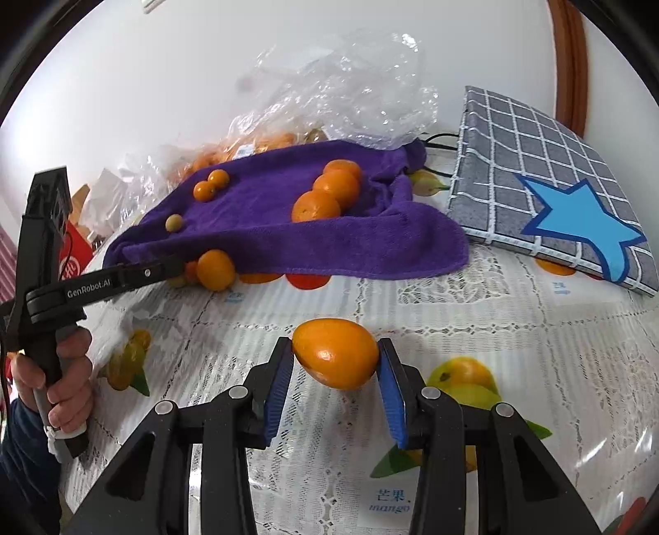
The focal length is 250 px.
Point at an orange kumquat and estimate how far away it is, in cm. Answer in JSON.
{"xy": [336, 353], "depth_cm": 9.9}
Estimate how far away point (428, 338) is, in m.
0.134
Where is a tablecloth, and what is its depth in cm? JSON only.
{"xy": [474, 313], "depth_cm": 13.7}
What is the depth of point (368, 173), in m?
0.266
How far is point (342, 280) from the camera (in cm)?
17.8
